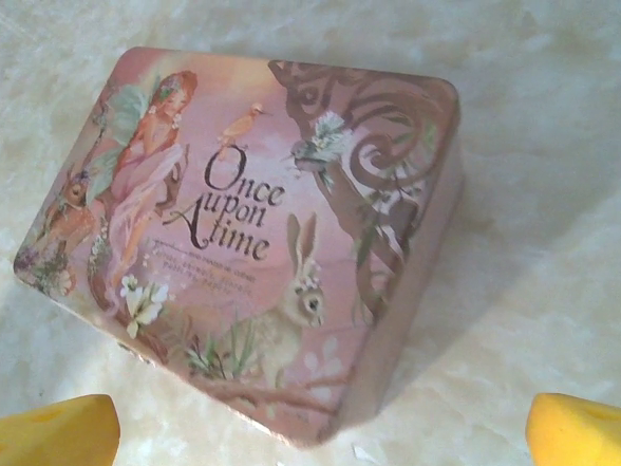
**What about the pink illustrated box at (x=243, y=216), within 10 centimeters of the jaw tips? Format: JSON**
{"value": false}

